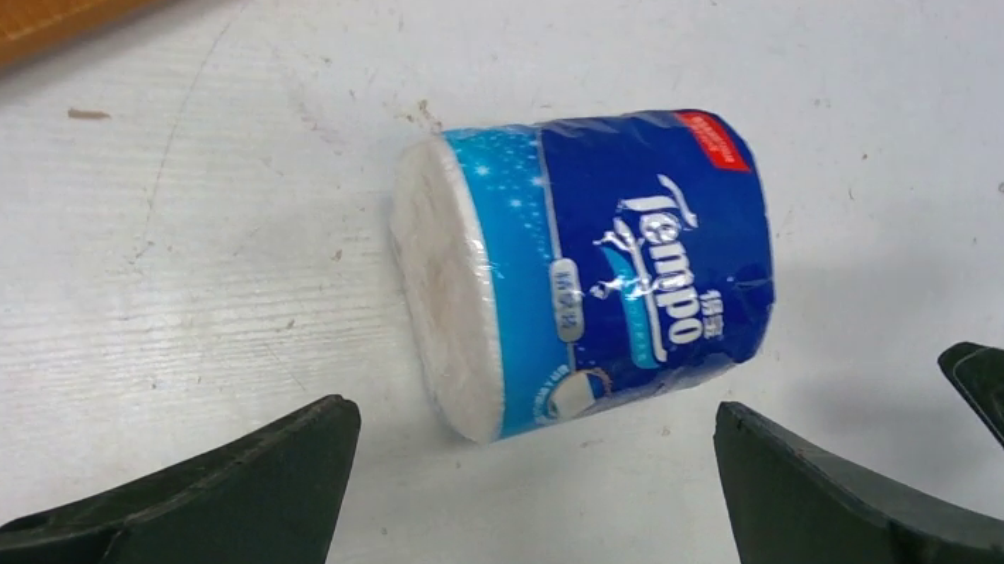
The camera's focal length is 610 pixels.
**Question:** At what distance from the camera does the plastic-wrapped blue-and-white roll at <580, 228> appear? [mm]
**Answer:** Approximately 181 mm.

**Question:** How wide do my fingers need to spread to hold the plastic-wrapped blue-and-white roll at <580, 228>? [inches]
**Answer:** The plastic-wrapped blue-and-white roll at <580, 228>: about 4 in.

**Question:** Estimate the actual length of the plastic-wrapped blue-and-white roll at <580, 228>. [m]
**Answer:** It comes to about 0.13 m.

